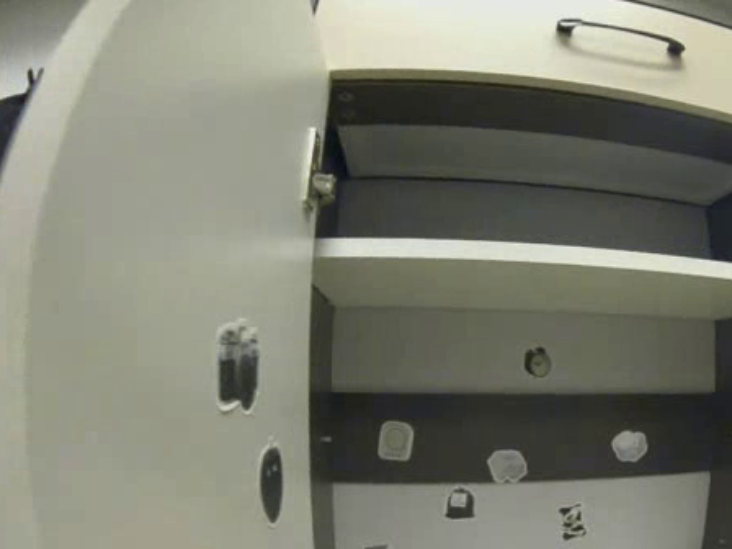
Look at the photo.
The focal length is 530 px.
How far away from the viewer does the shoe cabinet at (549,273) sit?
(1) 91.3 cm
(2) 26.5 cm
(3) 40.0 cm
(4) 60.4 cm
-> (3)
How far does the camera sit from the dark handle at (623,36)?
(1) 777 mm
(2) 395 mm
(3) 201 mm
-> (2)
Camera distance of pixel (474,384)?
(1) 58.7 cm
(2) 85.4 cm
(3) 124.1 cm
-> (1)
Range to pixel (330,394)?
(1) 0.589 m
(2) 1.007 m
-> (1)
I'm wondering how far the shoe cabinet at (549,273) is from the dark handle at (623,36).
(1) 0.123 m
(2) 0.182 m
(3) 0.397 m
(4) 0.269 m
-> (4)
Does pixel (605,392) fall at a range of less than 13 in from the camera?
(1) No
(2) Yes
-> (1)
